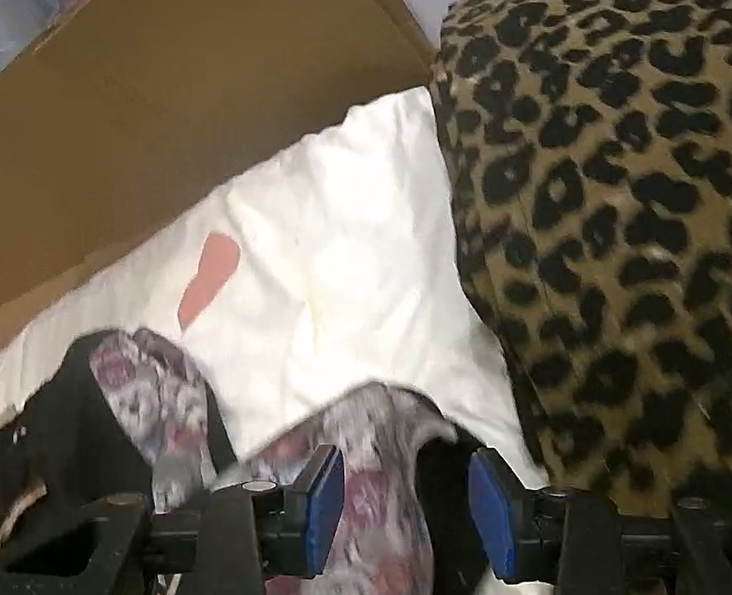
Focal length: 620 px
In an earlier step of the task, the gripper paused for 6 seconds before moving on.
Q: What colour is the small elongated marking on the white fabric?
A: The small elongated marking on the white fabric is pink.
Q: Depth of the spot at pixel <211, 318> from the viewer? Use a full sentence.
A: The camera sees the spot at pixel <211, 318> at a depth of 42.4 centimetres.
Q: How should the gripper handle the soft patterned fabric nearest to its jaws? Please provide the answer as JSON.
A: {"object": "patterned fabric", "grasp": "pinch a raised fold between the jaws", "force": "gentle but firm", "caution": "lift slowly to avoid snagging or dragging other fabric"}
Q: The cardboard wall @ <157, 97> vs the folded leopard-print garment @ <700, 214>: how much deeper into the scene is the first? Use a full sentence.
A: Along the optical axis, the cardboard wall @ <157, 97> lies beyond the folded leopard-print garment @ <700, 214> by 25.7 centimetres.
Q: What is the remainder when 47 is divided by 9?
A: The remainder when 47 is divided by 9 is 2.
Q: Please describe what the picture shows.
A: The picture shows a gripper with blue-padded jaws above dark fabric with a multicoloured print, with white fabric, a leopard-print item and a brown cardboard surface around it.
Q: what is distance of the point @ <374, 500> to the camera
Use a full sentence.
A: The camera sees the point @ <374, 500> at a depth of 23.5 centimetres.
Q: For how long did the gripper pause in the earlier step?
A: The gripper paused for 6 seconds.
